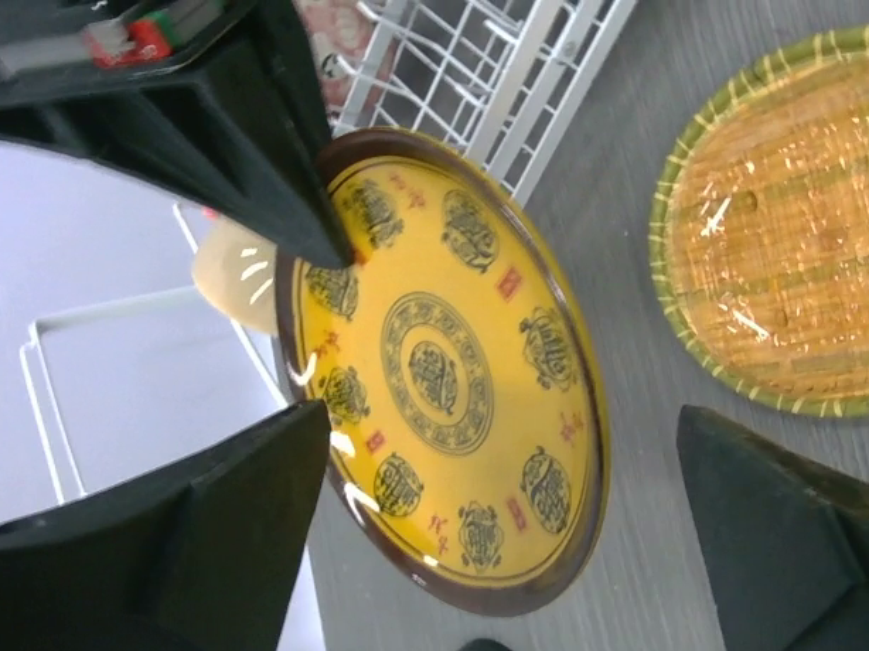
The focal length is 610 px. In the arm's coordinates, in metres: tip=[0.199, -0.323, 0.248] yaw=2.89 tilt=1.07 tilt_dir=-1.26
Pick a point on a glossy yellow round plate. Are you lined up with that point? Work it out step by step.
Glossy yellow round plate: at (443, 371)
Where the gripper would land, going straight down: (556, 407)
Error right in the picture ≈ -0.047 m
Error up in the picture ≈ 0.007 m
Picture right, in the arm's axes = (cos(yaw), sin(yaw)) = (cos(2.89), sin(2.89)) = (-0.969, 0.249)
Picture up, in the arm's axes = (-sin(yaw), cos(yaw)) = (-0.249, -0.969)
Move = error right × picture right + error up × picture up = -0.047 × (-0.969, 0.249) + 0.007 × (-0.249, -0.969) = (0.044, -0.018) m
Target = tip + move = (0.199, -0.323) + (0.044, -0.018) = (0.243, -0.341) m
Length of the move = √(0.044² + (-0.018)²) = 0.048 m
Lined up (within 0.02 m)? 0.048 ≥ 0.02, so no
